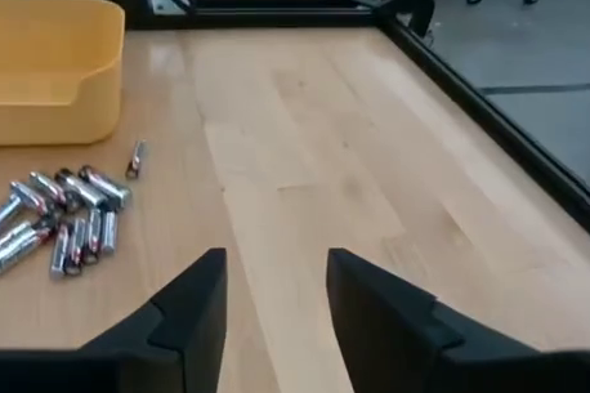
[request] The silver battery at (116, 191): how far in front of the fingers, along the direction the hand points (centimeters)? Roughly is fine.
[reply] 20 cm
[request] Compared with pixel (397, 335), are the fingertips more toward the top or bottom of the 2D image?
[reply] top
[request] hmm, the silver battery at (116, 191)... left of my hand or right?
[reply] left
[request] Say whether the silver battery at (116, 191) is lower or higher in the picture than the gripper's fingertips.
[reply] higher
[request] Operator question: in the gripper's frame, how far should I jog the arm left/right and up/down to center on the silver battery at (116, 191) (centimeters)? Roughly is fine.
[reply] left: 10 cm, then down: 5 cm
